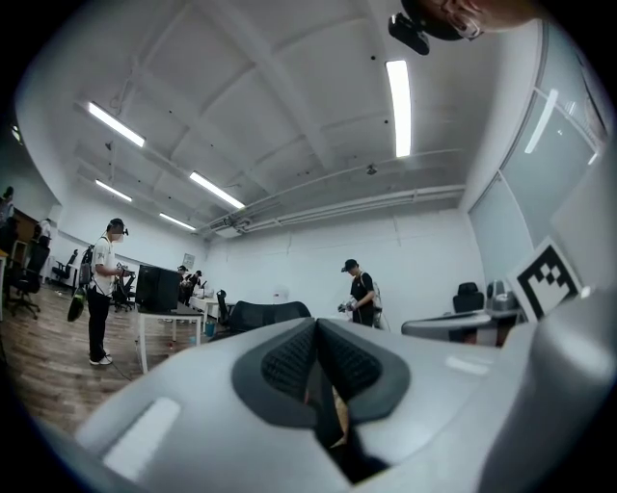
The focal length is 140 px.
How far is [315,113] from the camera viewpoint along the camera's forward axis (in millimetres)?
1927

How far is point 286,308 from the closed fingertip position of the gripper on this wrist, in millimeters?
650

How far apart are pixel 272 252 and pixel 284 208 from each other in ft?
4.238

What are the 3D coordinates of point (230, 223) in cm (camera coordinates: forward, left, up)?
(401.2, 241.9, 63.5)

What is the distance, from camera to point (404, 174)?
2.743 meters

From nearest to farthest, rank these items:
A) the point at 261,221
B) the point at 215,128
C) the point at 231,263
the point at 215,128 → the point at 261,221 → the point at 231,263

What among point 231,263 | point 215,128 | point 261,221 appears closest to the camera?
point 215,128

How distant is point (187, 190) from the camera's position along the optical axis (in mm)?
3166

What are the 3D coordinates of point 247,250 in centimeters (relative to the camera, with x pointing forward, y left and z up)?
(431.7, 200.8, -18.5)

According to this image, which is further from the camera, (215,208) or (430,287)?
(215,208)

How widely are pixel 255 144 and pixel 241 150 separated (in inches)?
14.47

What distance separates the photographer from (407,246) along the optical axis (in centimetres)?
249.7

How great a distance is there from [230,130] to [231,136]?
130mm

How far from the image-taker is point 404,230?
2612 mm

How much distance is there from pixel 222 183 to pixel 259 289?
296.8 centimetres

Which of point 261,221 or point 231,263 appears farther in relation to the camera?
point 231,263

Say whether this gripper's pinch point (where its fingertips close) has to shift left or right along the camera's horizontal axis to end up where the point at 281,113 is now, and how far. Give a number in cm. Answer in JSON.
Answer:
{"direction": "left", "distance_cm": 50.6}

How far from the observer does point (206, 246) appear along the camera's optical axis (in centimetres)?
553.7

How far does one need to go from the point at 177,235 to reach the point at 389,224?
685.8cm

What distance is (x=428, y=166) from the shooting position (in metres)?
2.212

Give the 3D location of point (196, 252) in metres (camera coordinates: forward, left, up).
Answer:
(5.038, 4.722, -0.321)

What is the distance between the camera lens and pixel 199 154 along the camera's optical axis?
238.4 cm

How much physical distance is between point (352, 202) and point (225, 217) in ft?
10.957

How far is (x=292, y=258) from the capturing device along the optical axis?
11.462 feet

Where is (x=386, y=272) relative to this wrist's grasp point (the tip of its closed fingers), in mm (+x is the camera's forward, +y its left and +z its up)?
(2410, -1384, -473)

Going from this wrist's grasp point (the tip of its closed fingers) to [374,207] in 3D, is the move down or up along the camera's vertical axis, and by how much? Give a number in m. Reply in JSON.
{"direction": "up", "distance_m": 0.775}

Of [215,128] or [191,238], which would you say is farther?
[191,238]
